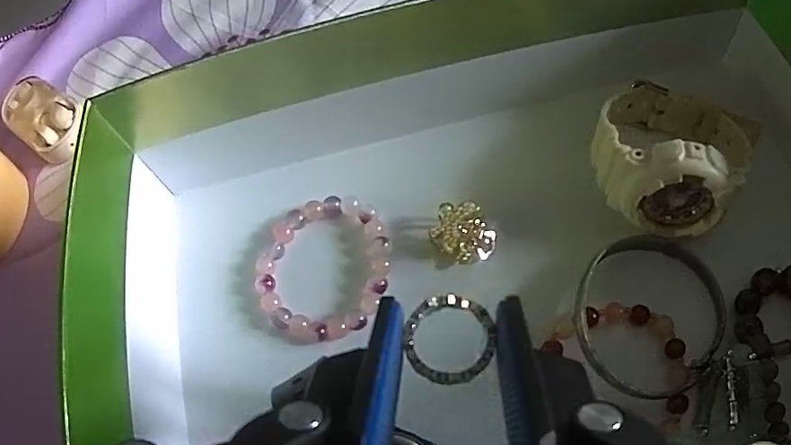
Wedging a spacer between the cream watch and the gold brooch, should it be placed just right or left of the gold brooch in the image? Right
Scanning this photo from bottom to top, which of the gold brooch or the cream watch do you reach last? The cream watch
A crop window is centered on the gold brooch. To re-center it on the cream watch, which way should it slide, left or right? Right
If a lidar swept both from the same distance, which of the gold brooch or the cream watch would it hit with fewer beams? The gold brooch
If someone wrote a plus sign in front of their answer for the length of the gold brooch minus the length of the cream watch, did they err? Yes
